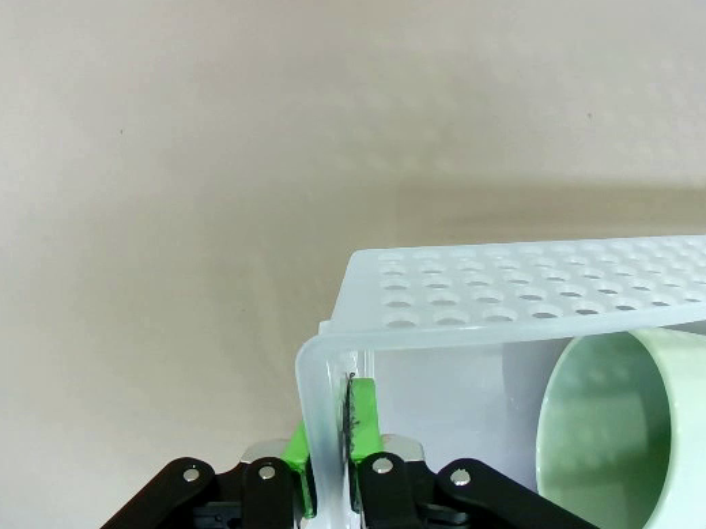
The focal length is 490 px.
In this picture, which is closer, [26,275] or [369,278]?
[369,278]

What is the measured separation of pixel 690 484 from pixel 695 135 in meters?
0.129

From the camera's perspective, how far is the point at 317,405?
11.0 centimetres

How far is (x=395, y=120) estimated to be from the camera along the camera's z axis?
169mm

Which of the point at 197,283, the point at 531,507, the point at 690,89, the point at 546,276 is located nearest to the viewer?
the point at 531,507

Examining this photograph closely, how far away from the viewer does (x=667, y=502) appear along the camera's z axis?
11.9 centimetres

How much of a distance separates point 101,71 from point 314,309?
0.132 meters

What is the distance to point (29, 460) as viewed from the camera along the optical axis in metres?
0.270

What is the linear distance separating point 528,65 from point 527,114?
18 mm

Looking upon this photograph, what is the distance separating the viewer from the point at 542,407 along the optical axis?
19.4 centimetres

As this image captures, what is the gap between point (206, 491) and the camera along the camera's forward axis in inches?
3.65

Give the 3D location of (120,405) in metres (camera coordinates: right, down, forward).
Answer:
(-0.125, 0.077, 0.238)

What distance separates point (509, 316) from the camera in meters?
0.105

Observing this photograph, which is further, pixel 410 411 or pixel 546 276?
pixel 410 411

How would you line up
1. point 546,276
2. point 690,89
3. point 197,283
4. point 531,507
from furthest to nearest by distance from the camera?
point 197,283
point 690,89
point 546,276
point 531,507

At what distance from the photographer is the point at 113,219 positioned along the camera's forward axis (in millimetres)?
194

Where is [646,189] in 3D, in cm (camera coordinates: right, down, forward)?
(11.6, -2.9, 16.8)

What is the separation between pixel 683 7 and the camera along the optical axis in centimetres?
13.9

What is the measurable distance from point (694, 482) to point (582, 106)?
0.440ft

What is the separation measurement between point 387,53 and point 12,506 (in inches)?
16.57

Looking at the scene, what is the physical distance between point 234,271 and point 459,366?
0.100 m

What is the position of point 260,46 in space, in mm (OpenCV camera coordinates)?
(-32, -78, 163)

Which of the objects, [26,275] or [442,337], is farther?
[26,275]
